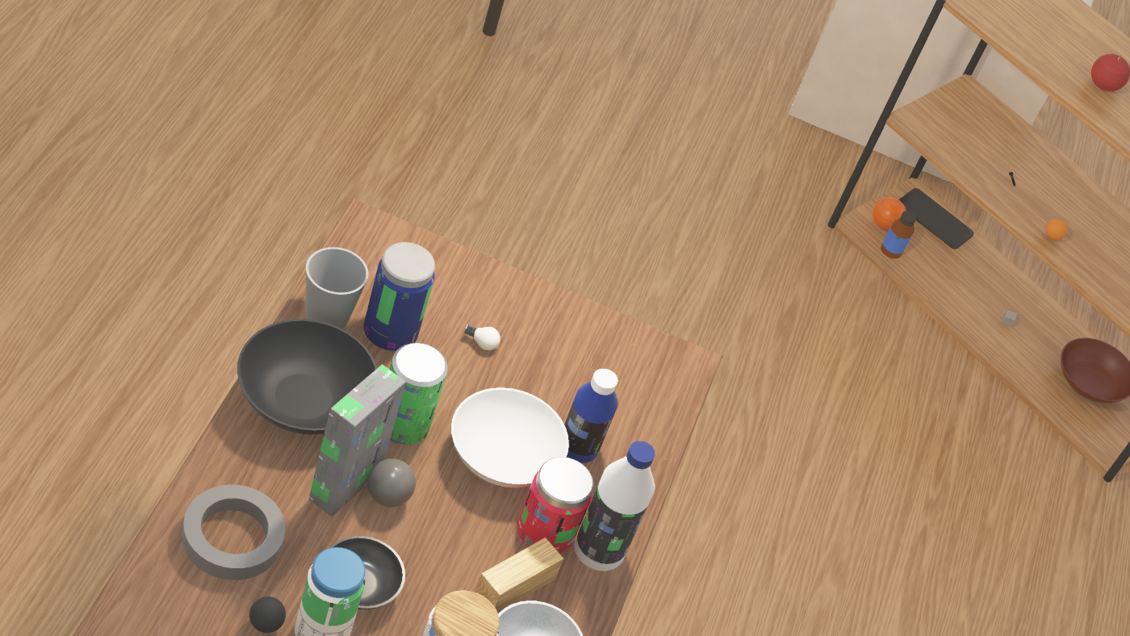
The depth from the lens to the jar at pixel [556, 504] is 2.26 m.
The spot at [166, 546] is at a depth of 2.22 m.
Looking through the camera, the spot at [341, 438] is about 2.20 m away.
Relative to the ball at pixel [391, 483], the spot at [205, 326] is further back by 1.19 m.
